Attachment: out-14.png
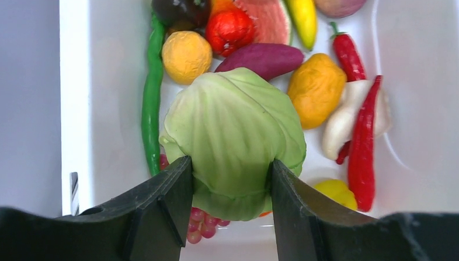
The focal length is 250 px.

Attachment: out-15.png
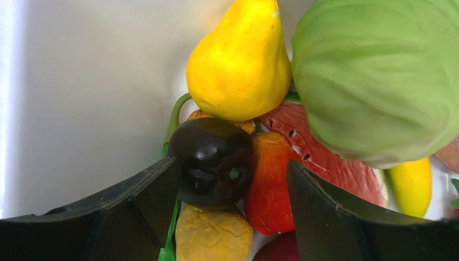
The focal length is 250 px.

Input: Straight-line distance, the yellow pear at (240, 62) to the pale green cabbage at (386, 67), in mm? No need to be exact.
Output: About 79 millimeters, straight-line.
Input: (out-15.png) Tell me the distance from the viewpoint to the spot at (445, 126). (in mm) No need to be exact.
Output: It's about 101 millimeters away.
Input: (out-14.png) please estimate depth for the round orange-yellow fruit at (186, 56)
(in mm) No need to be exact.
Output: 282 millimeters or so.
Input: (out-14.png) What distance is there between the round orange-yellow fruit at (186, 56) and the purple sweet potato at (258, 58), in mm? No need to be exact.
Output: Somewhere around 80 millimeters.
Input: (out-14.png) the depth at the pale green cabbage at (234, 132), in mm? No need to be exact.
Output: Somewhere near 137 millimeters.
